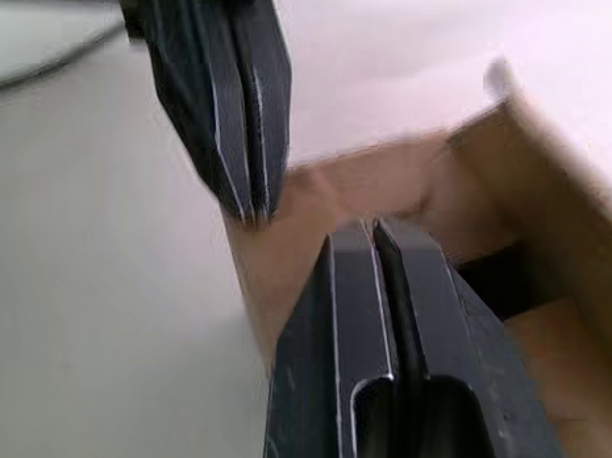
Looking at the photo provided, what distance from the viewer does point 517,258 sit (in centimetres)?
11.5

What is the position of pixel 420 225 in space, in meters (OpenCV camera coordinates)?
(0.027, -0.001, 0.122)

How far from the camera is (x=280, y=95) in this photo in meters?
0.126

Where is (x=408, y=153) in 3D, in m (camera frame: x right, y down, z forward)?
(0.027, -0.020, 0.133)

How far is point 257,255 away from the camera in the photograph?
0.115 m

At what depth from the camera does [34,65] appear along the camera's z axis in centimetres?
27.6

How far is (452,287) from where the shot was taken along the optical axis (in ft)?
0.231

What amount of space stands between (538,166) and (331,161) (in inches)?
1.92

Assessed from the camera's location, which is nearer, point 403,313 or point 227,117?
point 403,313

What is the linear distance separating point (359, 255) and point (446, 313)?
1.6 cm

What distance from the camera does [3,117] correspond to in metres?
0.258

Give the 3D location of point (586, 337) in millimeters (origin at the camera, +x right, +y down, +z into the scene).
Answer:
(56, 22, 101)

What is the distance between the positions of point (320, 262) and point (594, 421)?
0.204 ft

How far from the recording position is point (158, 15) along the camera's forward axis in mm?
125

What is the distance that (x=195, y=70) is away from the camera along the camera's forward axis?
0.120m

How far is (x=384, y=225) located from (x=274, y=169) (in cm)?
3.8

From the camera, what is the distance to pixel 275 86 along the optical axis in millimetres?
126

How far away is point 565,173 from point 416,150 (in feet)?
0.126

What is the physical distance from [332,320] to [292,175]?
0.211 ft

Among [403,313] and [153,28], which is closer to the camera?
[403,313]
